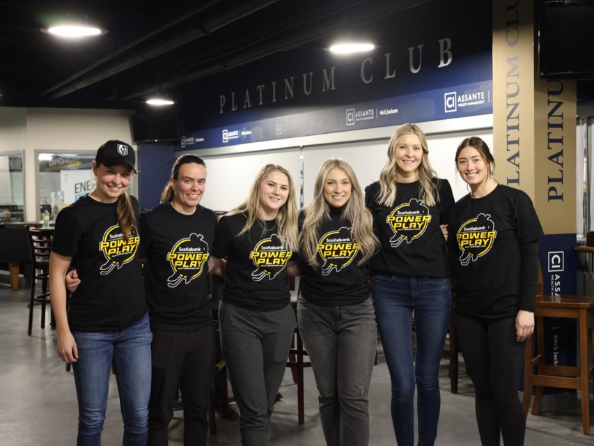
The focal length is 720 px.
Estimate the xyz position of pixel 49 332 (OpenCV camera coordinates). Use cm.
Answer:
(-252, 111, 736)

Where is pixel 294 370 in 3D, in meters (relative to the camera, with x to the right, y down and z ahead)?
(-0.02, 0.99, 4.86)

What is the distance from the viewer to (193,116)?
1165cm

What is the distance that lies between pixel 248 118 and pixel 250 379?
752 centimetres

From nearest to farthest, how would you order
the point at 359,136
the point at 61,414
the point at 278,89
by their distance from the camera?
1. the point at 61,414
2. the point at 359,136
3. the point at 278,89

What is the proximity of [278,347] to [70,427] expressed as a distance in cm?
198

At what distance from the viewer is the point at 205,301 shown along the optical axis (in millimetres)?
2922

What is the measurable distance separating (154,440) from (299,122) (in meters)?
6.59

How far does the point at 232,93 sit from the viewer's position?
34.5 feet

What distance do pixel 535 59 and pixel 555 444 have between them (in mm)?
2283

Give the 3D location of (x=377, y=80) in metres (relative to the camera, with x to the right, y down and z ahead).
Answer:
(0.86, -1.52, 7.70)

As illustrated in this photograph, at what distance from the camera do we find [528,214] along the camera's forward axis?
3.08 metres

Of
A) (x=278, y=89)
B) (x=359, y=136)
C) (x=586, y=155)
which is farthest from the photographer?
(x=278, y=89)

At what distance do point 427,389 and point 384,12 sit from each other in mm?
4002

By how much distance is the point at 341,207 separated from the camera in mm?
3119

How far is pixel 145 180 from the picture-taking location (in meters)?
12.5

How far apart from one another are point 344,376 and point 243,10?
14.0 ft

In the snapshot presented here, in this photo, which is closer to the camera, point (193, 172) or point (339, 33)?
point (193, 172)

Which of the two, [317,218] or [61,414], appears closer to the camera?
[317,218]

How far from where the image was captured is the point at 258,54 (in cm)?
839

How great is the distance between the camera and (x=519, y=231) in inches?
121

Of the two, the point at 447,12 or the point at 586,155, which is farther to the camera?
the point at 447,12

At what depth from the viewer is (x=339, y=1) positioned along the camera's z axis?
22.5ft
